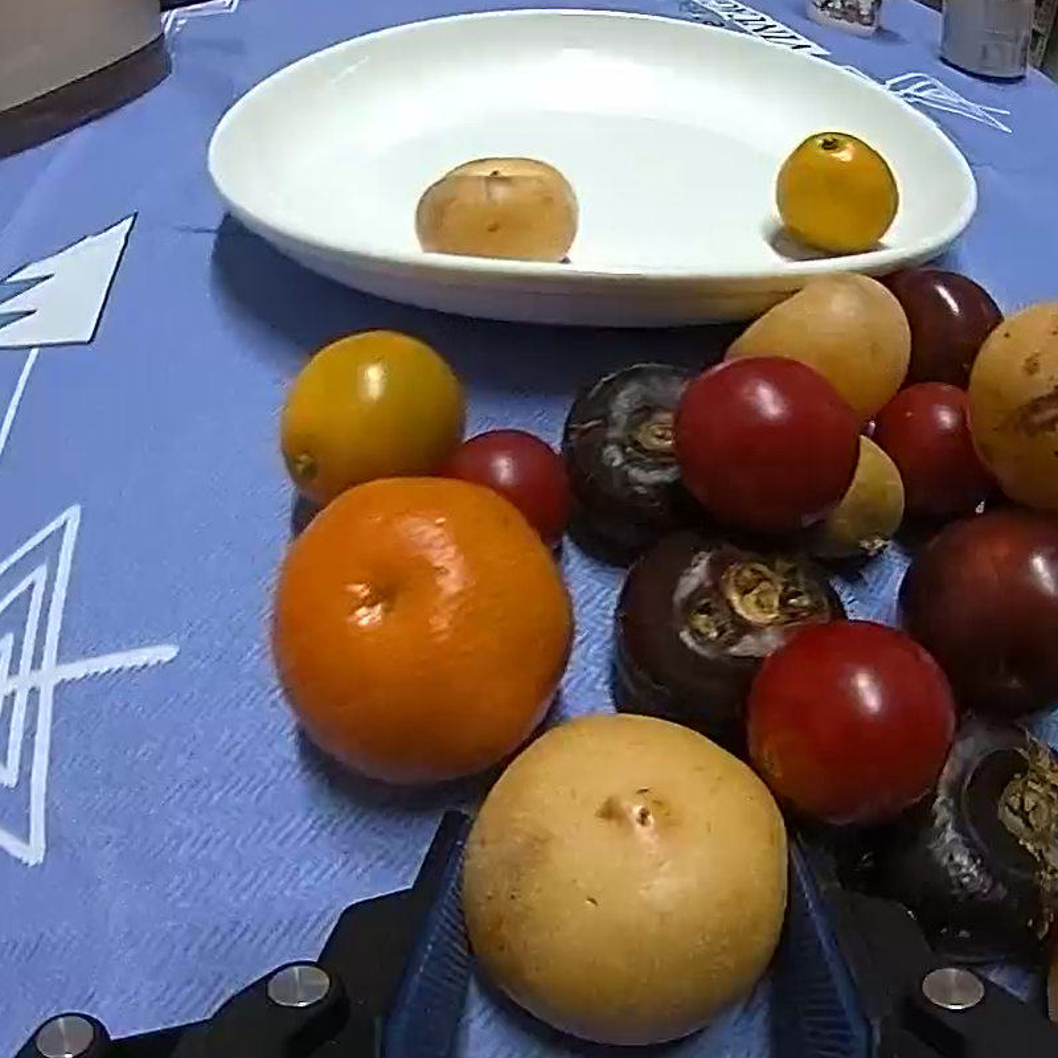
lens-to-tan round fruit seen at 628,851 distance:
9.3 centimeters
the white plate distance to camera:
28.8 centimeters
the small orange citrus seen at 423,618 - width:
4.5 centimeters
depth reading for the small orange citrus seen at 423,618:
10.8 centimeters
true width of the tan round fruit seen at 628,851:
4.1 centimeters
